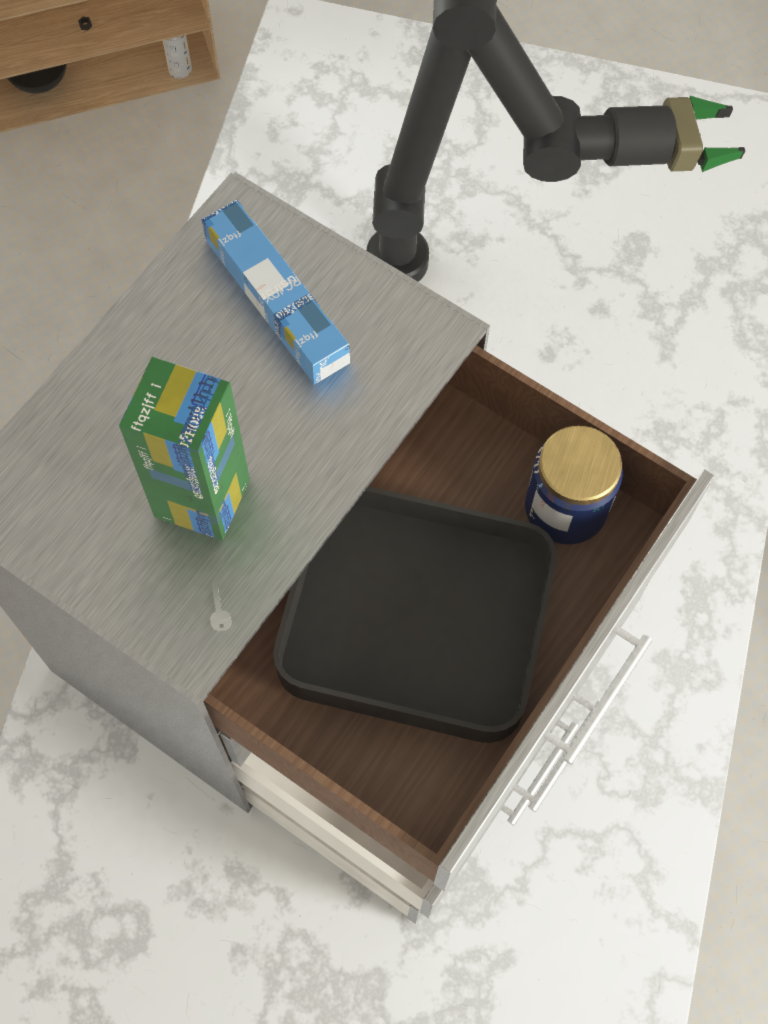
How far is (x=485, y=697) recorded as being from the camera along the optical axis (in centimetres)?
138.3

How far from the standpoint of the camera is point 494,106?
2157mm

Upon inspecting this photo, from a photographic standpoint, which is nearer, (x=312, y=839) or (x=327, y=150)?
(x=312, y=839)

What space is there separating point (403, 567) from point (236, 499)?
0.703 feet

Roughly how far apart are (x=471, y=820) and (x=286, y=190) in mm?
1176

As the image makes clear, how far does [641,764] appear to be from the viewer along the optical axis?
69.70 inches

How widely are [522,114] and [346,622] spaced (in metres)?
0.652

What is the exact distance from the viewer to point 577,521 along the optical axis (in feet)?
4.537

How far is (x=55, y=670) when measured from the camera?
1.770 metres

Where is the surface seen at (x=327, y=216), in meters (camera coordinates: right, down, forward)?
(-0.084, -0.440, 2.079)

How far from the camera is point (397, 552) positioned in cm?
144.0

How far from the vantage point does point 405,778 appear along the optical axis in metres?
1.355

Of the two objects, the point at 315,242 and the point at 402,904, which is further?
the point at 402,904

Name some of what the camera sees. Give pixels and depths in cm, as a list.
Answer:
- key (219, 614): 127.8 cm
- tray (420, 616): 141.4 cm

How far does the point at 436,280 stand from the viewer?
2038mm

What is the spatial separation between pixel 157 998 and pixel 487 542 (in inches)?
27.45

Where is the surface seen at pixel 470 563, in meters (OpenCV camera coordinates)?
(0.089, 0.053, 1.436)

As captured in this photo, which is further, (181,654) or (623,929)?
(623,929)
